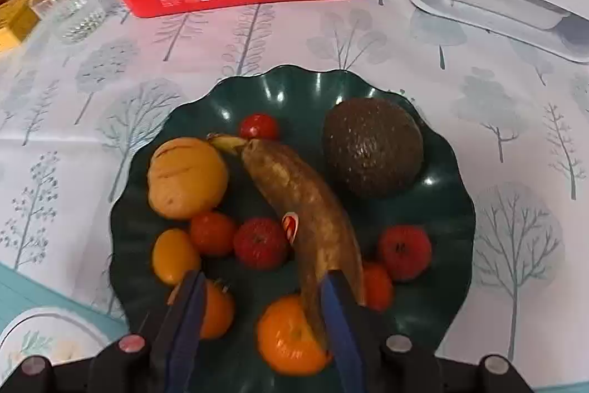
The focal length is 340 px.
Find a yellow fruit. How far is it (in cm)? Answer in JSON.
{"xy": [186, 171], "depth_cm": 20.1}
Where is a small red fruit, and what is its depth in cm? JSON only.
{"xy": [260, 124], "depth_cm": 23.6}
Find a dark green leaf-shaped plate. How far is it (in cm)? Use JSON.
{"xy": [232, 378], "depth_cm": 18.4}
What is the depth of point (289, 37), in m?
0.305
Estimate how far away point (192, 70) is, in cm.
30.9
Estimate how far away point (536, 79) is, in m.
0.237
